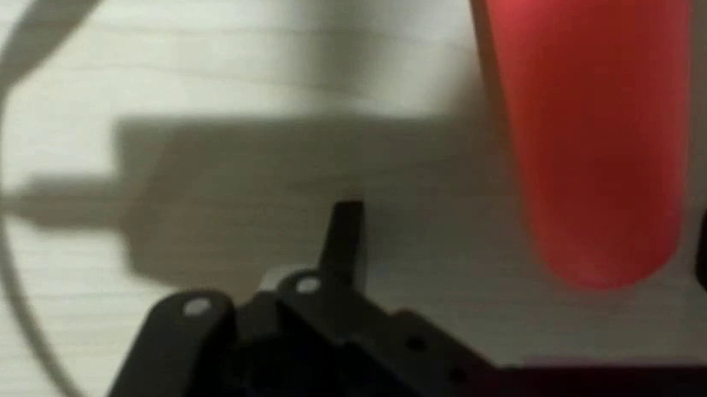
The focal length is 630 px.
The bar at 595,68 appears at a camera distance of 11.8 cm.
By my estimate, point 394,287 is 16.8 cm from the camera.
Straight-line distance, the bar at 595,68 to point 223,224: 10.0 cm.
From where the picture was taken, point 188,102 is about 15.7 cm away.
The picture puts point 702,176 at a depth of 14.7 cm.
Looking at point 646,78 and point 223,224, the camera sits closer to point 646,78.
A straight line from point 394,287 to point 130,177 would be 7.3 cm long.
